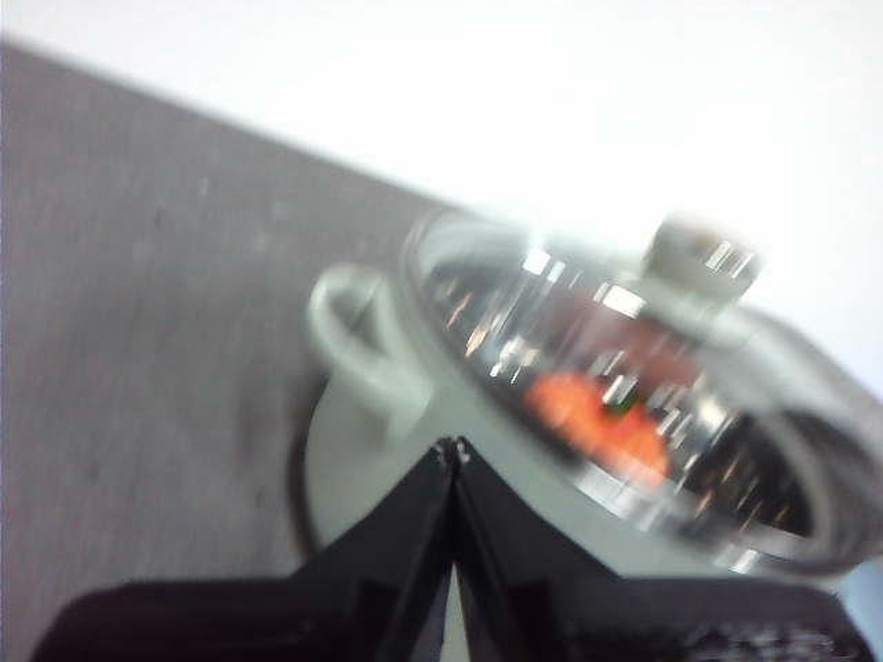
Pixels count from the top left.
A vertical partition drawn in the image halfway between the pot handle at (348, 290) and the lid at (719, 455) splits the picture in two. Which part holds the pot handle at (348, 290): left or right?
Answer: left
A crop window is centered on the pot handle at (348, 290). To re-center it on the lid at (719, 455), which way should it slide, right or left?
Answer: right
